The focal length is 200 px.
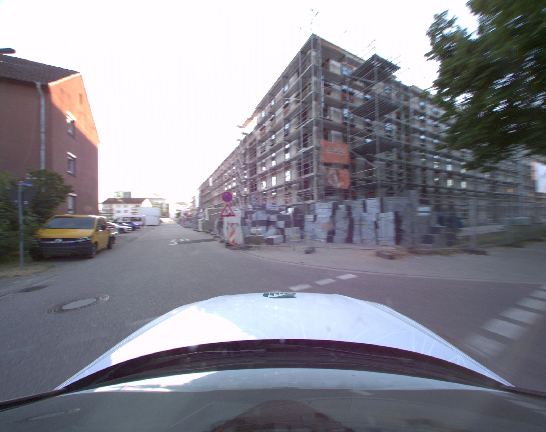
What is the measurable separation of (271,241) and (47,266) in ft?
30.1

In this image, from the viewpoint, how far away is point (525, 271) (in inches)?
212

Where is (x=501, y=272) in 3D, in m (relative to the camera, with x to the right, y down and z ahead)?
(5.94, 1.50, 5.39)

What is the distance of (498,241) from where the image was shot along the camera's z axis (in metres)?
9.40

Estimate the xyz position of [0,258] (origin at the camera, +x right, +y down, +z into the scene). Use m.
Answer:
(-10.20, 1.61, 7.55)

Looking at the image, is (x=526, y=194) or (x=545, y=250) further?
(x=526, y=194)

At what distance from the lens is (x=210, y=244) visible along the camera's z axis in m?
13.8

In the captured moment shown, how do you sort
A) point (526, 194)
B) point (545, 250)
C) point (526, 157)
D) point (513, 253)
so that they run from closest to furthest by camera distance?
1. point (513, 253)
2. point (545, 250)
3. point (526, 157)
4. point (526, 194)

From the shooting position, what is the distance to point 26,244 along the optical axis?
284 inches

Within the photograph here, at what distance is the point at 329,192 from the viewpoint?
56.4 ft

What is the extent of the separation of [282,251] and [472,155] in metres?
14.1

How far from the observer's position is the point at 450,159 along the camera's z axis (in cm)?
2633

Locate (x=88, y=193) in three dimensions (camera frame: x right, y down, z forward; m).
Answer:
(-16.04, -1.80, 17.45)

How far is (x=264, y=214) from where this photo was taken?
47.8 ft

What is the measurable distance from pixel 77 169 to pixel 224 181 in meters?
29.2

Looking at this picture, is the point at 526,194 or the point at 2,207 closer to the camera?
the point at 2,207

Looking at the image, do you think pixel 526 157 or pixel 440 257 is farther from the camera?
pixel 526 157

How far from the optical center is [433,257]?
7.19m

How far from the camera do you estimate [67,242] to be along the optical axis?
8381 millimetres

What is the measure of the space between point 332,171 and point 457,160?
2259 cm

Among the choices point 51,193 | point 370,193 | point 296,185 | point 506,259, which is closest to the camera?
point 506,259

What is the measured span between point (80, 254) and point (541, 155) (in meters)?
19.9

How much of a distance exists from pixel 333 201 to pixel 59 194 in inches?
663
